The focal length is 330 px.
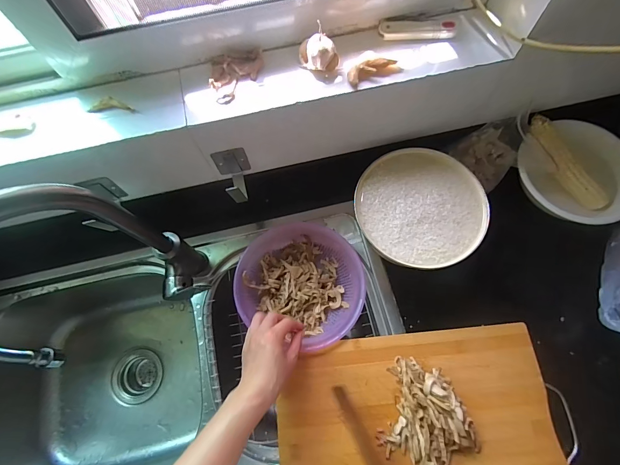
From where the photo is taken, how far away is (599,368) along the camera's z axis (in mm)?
519

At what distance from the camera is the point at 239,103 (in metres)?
0.434

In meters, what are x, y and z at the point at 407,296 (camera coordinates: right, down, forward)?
(0.165, 0.109, 0.563)

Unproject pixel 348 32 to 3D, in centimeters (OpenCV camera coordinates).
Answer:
(5.3, -27.4, 45.4)

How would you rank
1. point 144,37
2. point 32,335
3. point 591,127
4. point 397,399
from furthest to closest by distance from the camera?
1. point 32,335
2. point 591,127
3. point 397,399
4. point 144,37

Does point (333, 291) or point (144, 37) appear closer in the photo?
point (144, 37)

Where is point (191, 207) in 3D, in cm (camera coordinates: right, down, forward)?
(-22.5, -4.8, 62.9)

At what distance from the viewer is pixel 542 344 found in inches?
21.05

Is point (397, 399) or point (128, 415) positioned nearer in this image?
point (397, 399)

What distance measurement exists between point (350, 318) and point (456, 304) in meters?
0.193

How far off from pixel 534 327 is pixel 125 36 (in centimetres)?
72.8

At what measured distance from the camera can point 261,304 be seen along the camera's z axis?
1.898 ft

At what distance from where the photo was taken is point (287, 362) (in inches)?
16.96

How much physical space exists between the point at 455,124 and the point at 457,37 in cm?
13.6

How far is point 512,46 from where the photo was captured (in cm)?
44.1

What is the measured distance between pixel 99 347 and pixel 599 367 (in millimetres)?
944

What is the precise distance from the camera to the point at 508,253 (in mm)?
582

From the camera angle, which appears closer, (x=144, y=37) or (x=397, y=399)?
(x=144, y=37)

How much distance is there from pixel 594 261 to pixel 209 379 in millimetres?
662

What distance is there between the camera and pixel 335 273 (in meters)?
0.608

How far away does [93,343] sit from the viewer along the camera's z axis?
0.732 meters

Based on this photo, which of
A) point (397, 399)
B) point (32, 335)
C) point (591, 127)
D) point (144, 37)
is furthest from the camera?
point (32, 335)

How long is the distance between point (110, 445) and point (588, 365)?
0.885 meters
